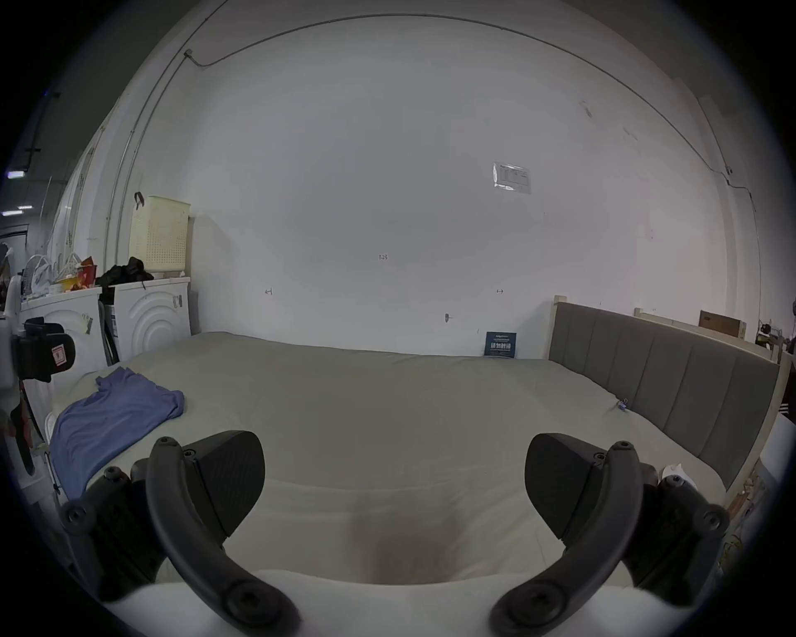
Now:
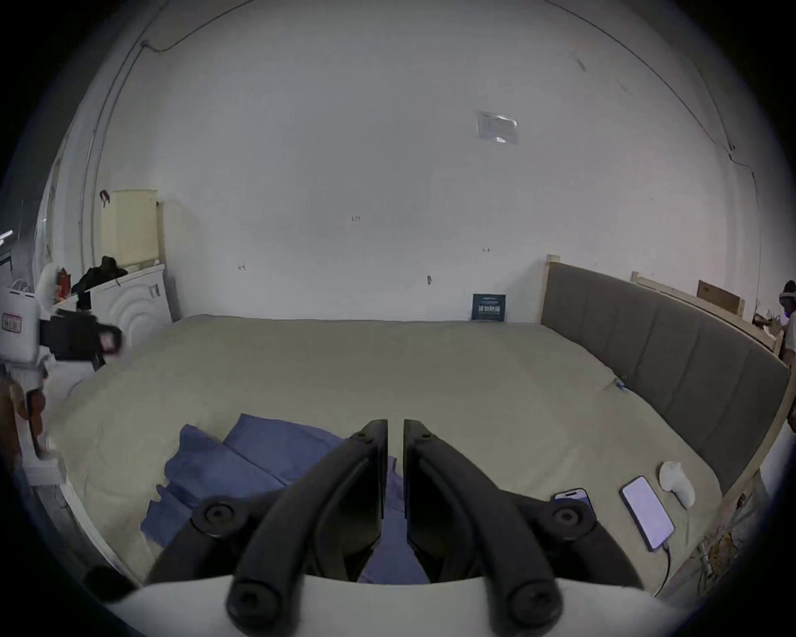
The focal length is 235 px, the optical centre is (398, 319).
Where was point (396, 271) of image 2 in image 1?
[416, 308]
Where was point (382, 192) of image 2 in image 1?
[407, 234]
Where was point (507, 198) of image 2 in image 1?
[518, 243]
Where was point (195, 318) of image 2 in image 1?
[212, 334]
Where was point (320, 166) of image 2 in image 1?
[351, 205]
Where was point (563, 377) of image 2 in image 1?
[570, 403]
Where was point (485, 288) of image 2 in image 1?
[497, 327]
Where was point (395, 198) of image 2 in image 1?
[418, 239]
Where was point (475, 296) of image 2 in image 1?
[488, 334]
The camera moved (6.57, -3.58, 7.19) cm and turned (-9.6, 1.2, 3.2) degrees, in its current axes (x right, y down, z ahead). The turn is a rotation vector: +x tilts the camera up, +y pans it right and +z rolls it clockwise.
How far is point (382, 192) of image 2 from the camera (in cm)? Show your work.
Same point in image 1: (407, 234)
Lens distortion: too large to triangulate
Estimated depth: about 95.6 cm
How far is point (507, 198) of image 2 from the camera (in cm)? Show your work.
Same point in image 1: (518, 243)
Lens distortion: too large to triangulate
Estimated depth: about 95.2 cm
